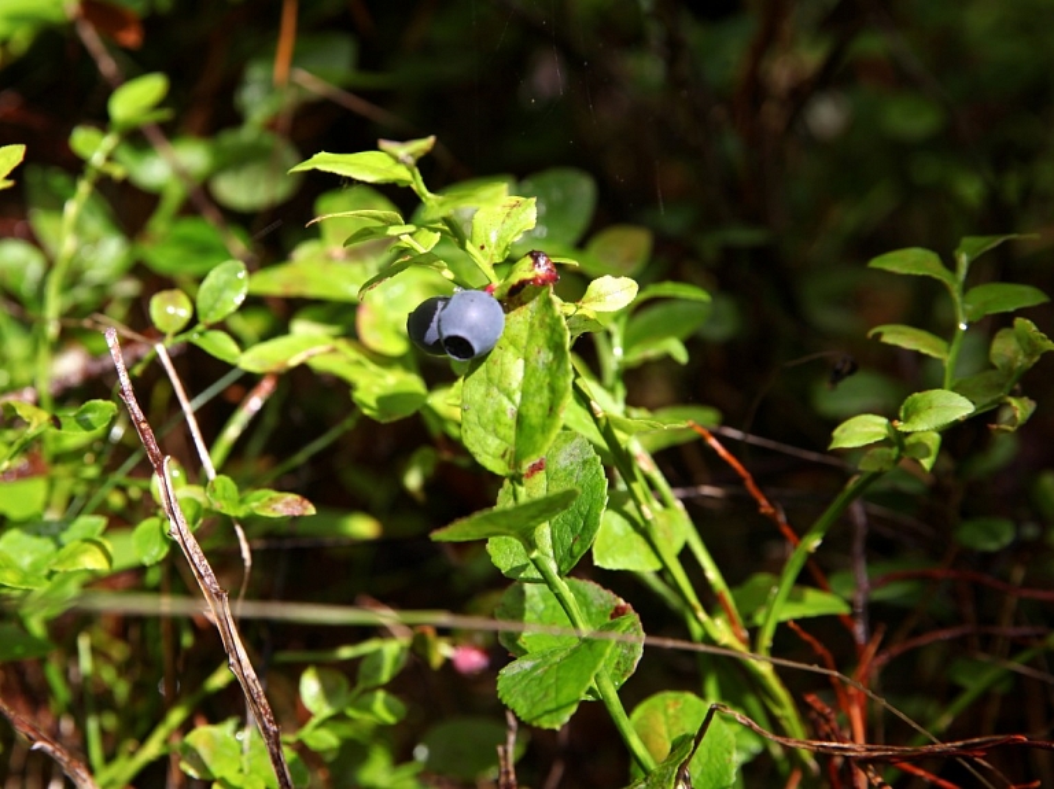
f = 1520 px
(1) Find the real distance, not the image one, between the green leaf located at 519,390 and the blueberry located at 471,324. In millimetres, please.
Solution: 11
(2) the depth at the blueberry located at 471,324 (millimetres)?
Solution: 154
(3) Is it the case that pixel 95,559 is closer to the camera than pixel 557,347? Reply YES or NO.
Solution: NO
(4) How far back from the lens is the green leaf located at 519,390 (millimetres)?
Solution: 161
(5) Where along the depth axis is pixel 423,255, counting from the camera (millimetres)?
Solution: 165
